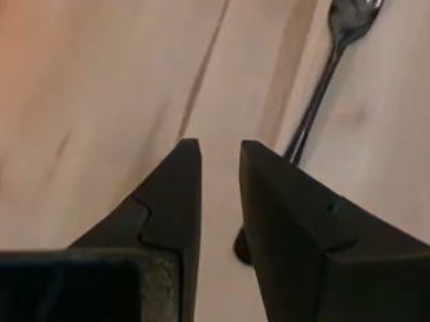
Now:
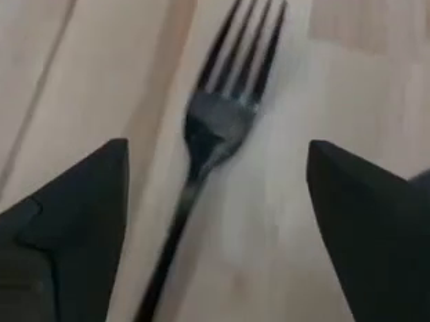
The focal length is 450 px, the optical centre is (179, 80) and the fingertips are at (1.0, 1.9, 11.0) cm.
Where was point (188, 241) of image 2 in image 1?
[332, 86]
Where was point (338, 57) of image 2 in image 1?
out of view
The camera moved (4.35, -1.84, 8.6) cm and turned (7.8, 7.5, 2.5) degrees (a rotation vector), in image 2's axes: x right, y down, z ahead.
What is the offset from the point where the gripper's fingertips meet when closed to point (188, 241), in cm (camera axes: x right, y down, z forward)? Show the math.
In image 1: (332, 86)
Lens distortion: small
Without the rotation = (332, 86) rotated by (-7.8, -7.5, -2.5) degrees = (271, 141)
Parallax in y = 141 - 241 = -100 px
Pixels from centre = 141 - 80 = 61 px
Depth = (focal length * move down - pixels from centre * move ahead) / parallax = (450 * (-1.84) - 61 * 8.6) / (-100) = (-828 - 524.6) / (-100) = -1352.6 / (-100) = 13.5 cm
Right of the camera = (x - centre x) * depth / focal length = (188 - 179) * 13.5 / 450 = 0.3 cm
Down from the camera = (y - centre y) * depth / focal length = (241 - 80) * 13.5 / 450 = 4.8 cm
Offset = (right, down, depth) - fingertips = (0.3, 4.8, 13.5) - (1.0, 1.9, 11.0) = (-0.7, 2.9, 2.5) cm
Between the fingers? no
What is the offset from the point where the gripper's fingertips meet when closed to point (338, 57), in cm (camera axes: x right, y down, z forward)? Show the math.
In image 1: out of view, so can't triangulate
Estimated depth: about 16.4 cm
Right of the camera = (x - centre x) * depth / focal length = (338 - 179) * 16.4 / 450 = 5.8 cm
Down from the camera = (y - centre y) * depth / focal length = (57 - 80) * 16.4 / 450 = -0.8 cm
Offset = (right, down, depth) - fingertips = (5.8, -0.8, 16.4) - (1.0, 1.9, 11.0) = (4.8, -2.7, 5.4) cm
Between the fingers? no
